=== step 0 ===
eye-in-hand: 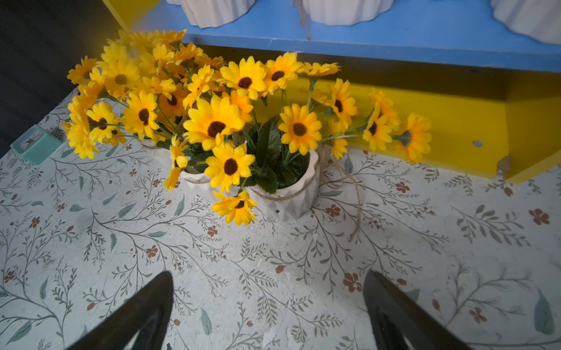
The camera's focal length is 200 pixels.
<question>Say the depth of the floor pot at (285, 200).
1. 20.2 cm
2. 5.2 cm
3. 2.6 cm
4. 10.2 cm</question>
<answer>1</answer>
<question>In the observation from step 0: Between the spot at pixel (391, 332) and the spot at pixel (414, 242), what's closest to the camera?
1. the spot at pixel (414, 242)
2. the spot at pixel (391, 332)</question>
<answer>2</answer>
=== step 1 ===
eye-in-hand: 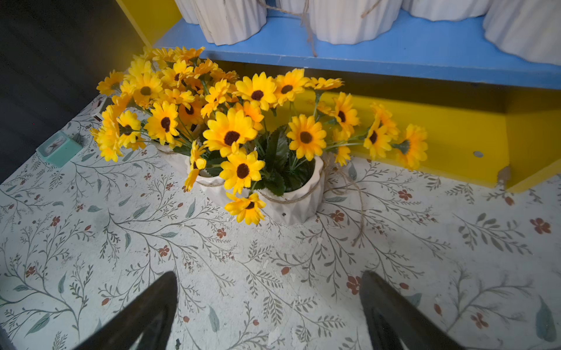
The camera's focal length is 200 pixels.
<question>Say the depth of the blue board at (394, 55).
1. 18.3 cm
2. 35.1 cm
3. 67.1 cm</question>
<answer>1</answer>
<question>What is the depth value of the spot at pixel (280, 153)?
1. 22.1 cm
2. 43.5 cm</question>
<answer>1</answer>
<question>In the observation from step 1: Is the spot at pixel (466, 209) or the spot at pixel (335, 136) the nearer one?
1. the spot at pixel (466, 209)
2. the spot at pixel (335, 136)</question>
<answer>2</answer>
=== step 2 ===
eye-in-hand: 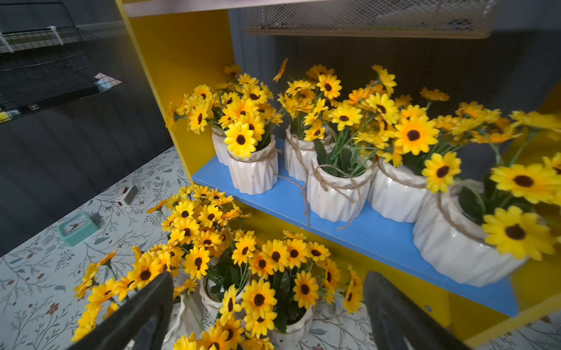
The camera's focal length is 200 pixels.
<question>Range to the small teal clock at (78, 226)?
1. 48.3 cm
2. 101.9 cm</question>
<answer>1</answer>
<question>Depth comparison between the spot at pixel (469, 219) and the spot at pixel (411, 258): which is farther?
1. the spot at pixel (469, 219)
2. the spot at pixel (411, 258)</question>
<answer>2</answer>
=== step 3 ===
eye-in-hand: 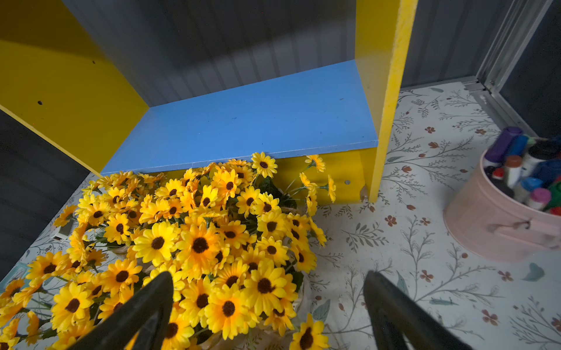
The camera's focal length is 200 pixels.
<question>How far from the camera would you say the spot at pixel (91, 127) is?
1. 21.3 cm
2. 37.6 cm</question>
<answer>2</answer>
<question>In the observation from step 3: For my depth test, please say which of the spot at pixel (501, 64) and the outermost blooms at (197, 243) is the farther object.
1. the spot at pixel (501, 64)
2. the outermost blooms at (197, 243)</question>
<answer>1</answer>
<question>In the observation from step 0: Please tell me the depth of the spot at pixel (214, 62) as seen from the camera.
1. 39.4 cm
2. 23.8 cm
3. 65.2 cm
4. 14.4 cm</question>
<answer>2</answer>
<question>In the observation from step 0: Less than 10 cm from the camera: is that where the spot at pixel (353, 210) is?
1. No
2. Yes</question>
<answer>1</answer>
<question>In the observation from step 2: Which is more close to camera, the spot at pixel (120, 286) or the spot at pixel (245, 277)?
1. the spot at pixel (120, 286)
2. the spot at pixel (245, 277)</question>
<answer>1</answer>
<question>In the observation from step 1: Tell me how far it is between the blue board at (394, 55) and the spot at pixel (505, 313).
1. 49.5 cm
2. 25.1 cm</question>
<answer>2</answer>
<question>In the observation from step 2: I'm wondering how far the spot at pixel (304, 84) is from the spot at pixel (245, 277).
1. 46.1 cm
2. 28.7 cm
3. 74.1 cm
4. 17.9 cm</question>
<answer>2</answer>
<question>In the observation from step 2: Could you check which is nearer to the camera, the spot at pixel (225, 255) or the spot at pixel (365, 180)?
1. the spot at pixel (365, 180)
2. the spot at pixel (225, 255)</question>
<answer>1</answer>
